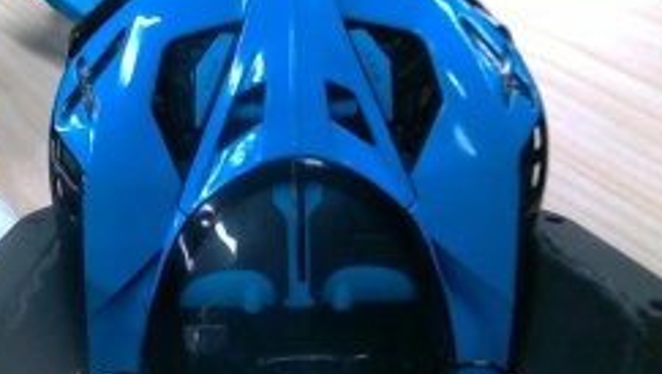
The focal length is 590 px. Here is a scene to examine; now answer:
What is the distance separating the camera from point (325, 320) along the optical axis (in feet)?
0.243

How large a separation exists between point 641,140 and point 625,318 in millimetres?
168

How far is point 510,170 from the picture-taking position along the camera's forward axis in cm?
7.8

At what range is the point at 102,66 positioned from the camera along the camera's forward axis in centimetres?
7.3

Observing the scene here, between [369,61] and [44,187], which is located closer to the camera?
[369,61]

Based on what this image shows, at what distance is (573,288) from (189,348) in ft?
0.156

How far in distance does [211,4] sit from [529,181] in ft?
0.152

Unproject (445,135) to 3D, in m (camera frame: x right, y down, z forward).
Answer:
(0.014, -0.006, 0.077)

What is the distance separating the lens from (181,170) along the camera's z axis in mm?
72

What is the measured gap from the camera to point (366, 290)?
7.5 cm

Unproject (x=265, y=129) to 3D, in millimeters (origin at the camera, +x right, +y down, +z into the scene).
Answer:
(-8, -7, 72)

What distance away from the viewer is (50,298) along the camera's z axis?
0.226 feet

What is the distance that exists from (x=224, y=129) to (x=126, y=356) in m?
0.032

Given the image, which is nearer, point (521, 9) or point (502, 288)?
point (502, 288)

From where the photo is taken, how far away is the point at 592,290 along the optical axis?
0.074 metres

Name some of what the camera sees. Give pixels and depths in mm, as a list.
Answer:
- blue toy car (298, 217): 72 mm

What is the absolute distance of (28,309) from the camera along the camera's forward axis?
6.3 cm

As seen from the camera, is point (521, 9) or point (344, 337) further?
point (521, 9)
